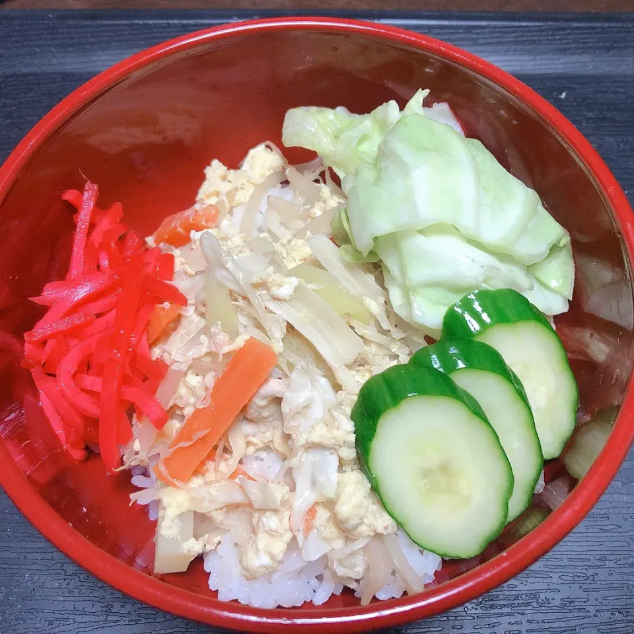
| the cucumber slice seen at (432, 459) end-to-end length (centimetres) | 4.2 |
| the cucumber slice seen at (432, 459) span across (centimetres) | 2.7 |
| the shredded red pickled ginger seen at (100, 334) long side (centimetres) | 6.4 |
